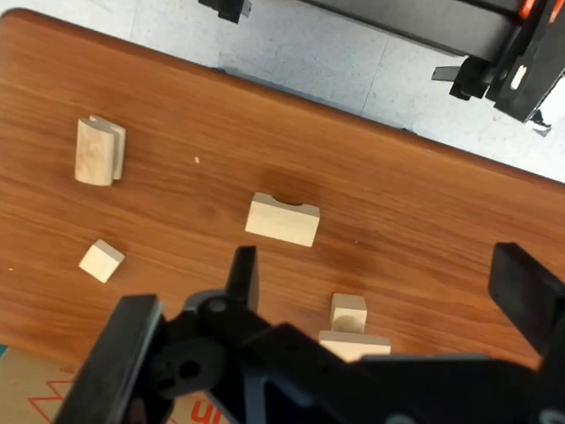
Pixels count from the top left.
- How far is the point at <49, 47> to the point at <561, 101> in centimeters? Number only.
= 45.3
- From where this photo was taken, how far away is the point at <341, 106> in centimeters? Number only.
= 115.1
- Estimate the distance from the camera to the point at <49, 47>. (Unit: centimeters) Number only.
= 38.6
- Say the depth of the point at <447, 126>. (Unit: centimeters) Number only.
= 114.7
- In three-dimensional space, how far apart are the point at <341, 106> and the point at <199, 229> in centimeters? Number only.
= 82.0
